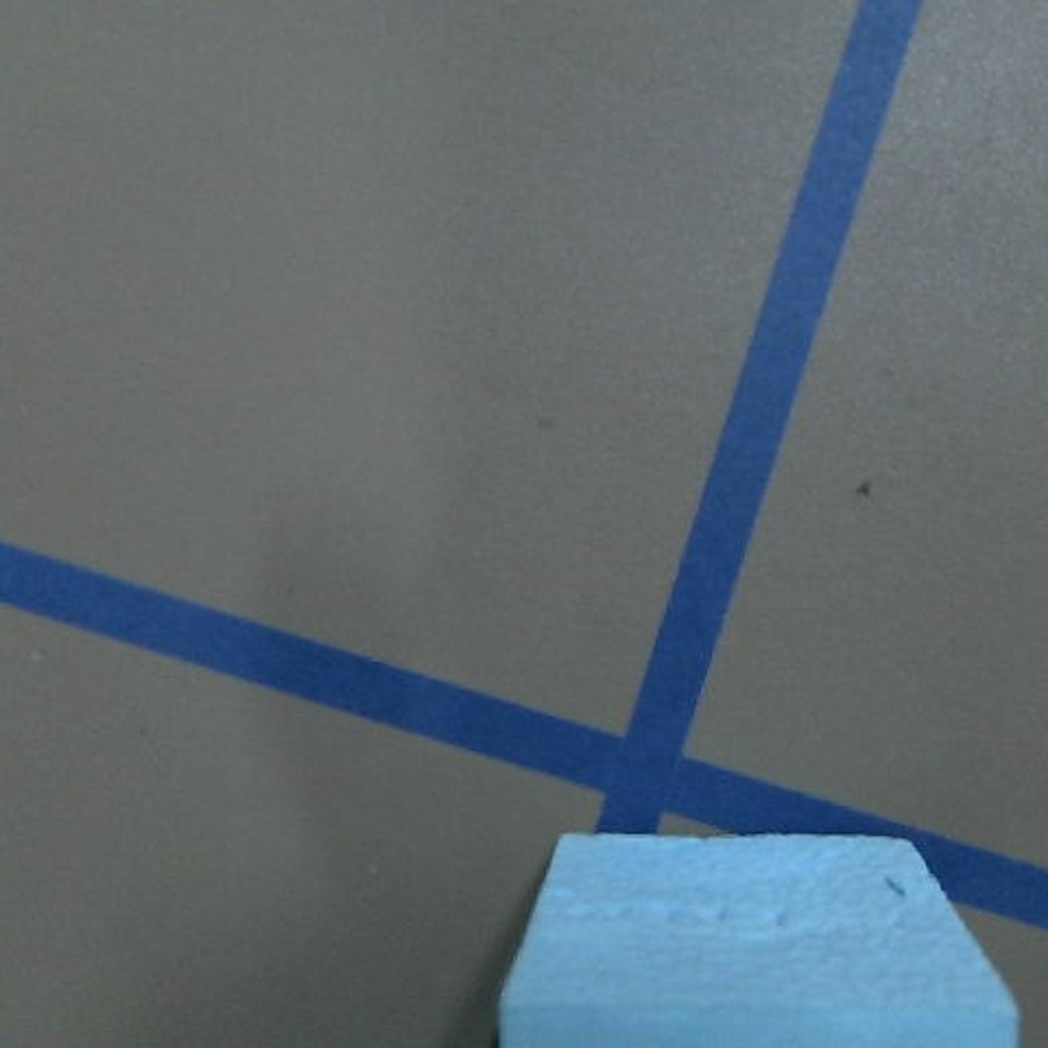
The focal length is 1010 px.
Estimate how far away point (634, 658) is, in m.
0.171
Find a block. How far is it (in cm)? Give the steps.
Pixel: (789, 939)
Edge pixels: (525, 941), (972, 941)
Size in the image = 972 − 525 = 447 px
Real size ≈ 5.5 cm
Distance = focal length × real size ÷ size in the image = 1010 × 5.5 ÷ 447 = 12.4 cm
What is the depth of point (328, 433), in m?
0.172
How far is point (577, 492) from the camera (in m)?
0.171
